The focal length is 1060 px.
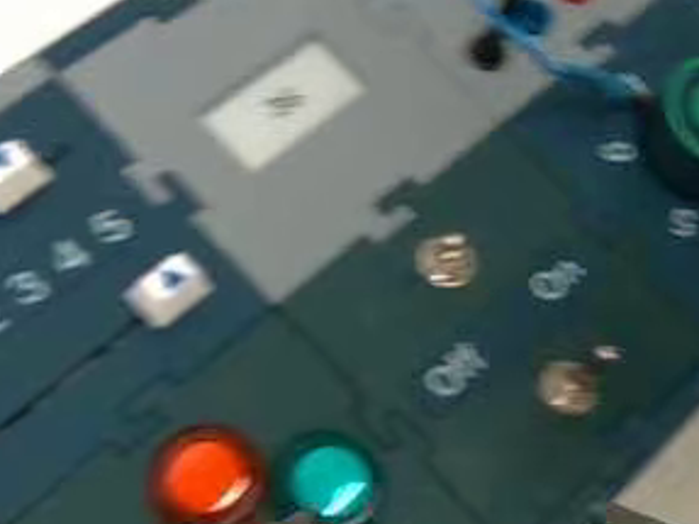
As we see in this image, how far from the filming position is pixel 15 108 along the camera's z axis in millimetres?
321

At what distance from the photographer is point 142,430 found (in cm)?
28.8

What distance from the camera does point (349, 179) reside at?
329 millimetres

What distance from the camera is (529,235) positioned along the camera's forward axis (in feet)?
1.084

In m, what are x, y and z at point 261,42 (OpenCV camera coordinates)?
(-0.028, -0.069, 0.344)

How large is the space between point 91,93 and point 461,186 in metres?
0.116

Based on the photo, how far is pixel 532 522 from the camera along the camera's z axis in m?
0.293

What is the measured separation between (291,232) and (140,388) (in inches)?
2.57

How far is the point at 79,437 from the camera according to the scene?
28.4 cm

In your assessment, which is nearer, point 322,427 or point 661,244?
point 322,427

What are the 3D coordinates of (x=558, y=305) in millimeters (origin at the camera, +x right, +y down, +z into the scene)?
(64, 14, 322)

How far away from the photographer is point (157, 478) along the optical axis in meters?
0.278

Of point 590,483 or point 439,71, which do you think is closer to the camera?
point 590,483

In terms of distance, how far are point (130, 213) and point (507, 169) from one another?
11.8cm

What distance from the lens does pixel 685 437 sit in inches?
15.94

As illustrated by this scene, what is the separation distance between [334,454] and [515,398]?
59 mm

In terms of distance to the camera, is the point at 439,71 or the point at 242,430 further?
the point at 439,71

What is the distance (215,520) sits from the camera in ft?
0.900

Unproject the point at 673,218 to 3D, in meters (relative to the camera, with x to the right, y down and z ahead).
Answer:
(0.105, -0.014, 0.341)

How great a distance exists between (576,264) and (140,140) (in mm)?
138

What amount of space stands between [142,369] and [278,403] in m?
0.039
